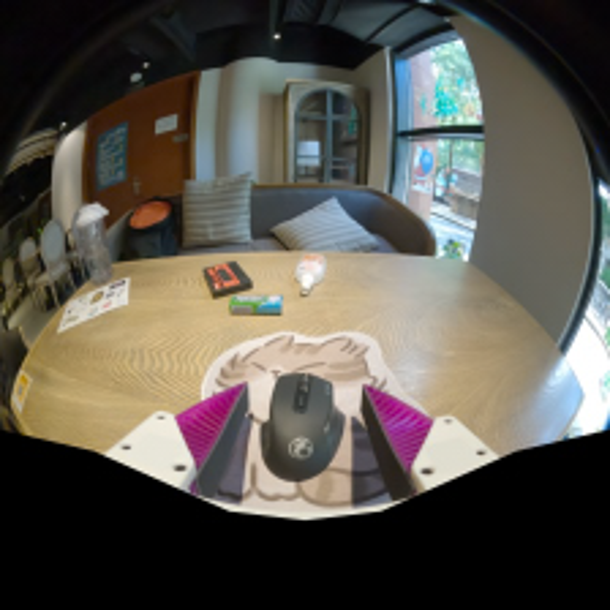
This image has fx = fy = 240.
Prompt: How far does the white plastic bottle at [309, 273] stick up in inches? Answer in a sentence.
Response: It stands 0.9 in high.

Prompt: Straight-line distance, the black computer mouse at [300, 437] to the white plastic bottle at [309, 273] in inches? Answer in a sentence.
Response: That's roughly 13.1 in.

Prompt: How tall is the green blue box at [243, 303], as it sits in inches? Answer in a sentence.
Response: I'd say 0.9 in.

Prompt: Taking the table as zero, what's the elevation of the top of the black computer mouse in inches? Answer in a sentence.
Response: Its top is 1.5 in up.

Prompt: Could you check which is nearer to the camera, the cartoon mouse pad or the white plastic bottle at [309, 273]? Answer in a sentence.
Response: The cartoon mouse pad is closer to the camera.

